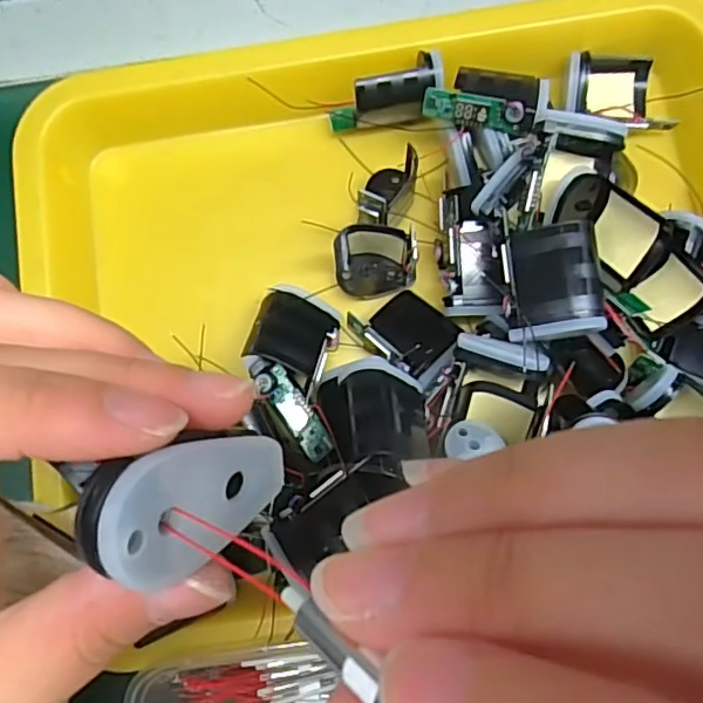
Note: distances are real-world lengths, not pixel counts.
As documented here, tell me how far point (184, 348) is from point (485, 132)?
0.166 m

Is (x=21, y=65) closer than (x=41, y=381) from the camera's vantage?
No

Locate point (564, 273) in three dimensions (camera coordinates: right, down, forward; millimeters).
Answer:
(80, -29, 245)

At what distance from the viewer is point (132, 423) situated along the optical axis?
0.322 feet

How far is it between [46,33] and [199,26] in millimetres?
79

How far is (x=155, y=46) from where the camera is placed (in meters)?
0.338

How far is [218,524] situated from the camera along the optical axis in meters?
0.110

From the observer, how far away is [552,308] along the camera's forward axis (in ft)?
0.811

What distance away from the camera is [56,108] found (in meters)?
0.297

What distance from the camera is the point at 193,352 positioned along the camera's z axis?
0.977 ft

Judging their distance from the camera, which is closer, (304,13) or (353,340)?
(353,340)

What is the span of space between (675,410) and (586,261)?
0.247 feet

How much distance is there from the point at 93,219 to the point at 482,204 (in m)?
0.184

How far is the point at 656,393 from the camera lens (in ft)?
0.823

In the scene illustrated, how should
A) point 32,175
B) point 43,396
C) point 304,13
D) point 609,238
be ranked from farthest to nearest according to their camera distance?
point 304,13
point 32,175
point 609,238
point 43,396

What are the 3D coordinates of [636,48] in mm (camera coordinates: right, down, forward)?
(136, -145, 312)

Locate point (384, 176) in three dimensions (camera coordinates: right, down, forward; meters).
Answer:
(0.016, -0.084, 0.313)

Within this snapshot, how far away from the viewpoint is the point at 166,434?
10.1 centimetres

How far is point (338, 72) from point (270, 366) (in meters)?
0.141

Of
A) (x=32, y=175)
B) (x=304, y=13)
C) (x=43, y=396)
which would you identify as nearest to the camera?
(x=43, y=396)

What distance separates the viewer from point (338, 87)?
1.007 feet

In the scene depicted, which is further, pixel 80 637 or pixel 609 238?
pixel 609 238
